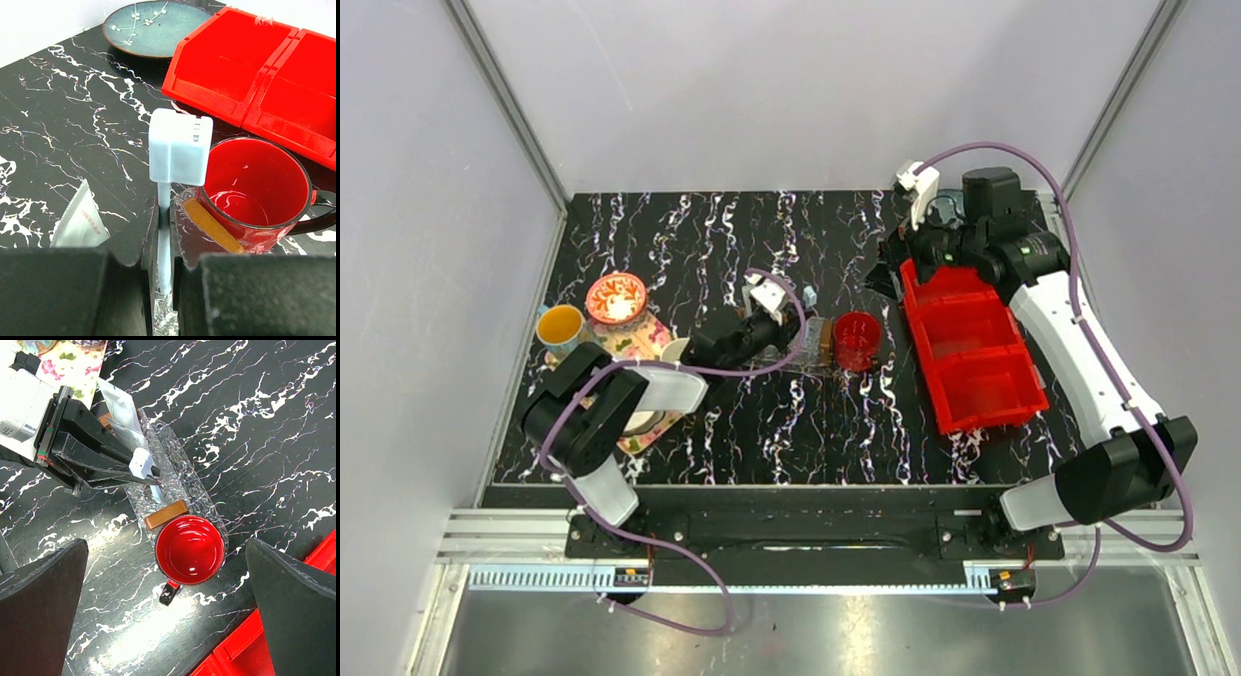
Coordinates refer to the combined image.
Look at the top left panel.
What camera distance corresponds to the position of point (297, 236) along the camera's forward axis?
281 mm

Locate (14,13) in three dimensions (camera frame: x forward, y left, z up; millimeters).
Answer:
(425, 240, 244)

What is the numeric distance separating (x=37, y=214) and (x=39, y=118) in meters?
0.155

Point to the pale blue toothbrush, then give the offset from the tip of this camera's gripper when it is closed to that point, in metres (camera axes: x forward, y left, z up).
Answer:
(180, 145), offset (-0.057, -0.007, 0.028)

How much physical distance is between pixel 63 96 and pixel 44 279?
1.385ft

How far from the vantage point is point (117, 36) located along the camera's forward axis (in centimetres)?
49.0

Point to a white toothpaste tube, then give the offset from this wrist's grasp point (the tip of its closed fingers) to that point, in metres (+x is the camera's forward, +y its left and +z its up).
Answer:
(78, 221), offset (-0.036, 0.035, -0.002)

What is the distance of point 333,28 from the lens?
57.5 centimetres

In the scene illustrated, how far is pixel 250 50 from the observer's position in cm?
44.3

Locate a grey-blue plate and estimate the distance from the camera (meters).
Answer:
(152, 18), 0.545 meters

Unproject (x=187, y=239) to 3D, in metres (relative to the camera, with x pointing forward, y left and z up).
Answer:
(0.090, -0.006, -0.024)

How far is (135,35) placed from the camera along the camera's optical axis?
50.7cm

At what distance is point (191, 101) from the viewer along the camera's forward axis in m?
0.363

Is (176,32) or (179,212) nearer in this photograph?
(179,212)

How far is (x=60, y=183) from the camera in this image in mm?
315

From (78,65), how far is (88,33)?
11.1 centimetres

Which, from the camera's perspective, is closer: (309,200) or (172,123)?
(172,123)

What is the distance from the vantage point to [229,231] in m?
0.197

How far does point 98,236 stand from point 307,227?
7.66 inches

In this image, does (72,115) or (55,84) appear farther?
(55,84)
